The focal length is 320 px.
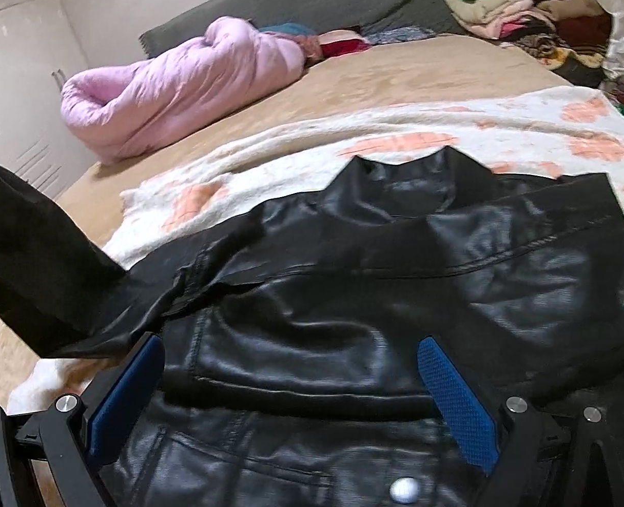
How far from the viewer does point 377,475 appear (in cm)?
14.3

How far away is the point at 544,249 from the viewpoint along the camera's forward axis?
205mm

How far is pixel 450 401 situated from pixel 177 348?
0.660 feet

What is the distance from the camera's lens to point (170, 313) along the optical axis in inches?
9.58

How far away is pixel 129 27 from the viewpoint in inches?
65.10

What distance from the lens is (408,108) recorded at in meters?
0.525

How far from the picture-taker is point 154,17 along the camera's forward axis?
1608mm

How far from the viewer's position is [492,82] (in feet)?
1.928

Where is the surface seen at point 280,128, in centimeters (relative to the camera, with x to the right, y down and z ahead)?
(-5.8, -24.2, 57.1)

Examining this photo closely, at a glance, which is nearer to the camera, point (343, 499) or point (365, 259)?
point (343, 499)

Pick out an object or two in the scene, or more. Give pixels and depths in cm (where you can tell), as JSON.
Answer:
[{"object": "white blanket", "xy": [577, 129]}, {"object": "jacket", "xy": [397, 298], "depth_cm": 20.6}, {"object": "snap", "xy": [405, 490], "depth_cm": 13.1}]

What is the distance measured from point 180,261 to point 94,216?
514mm

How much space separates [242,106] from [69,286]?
2.875 ft

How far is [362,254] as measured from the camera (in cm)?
23.9

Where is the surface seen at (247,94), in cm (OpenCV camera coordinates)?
(-20.6, -52.5, 92.7)

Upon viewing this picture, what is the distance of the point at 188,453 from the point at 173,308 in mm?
128

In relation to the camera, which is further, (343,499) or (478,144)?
(478,144)

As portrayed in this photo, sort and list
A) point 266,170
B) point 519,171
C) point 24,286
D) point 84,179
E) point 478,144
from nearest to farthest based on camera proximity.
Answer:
point 24,286 < point 519,171 < point 478,144 < point 266,170 < point 84,179
